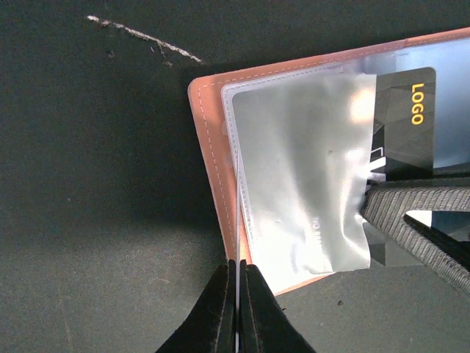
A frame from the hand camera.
I'm about to grab the black card. How wide is it?
Answer: 2.5 cm.
Looking at this picture, how long is the black card?
Answer: 4.4 cm.
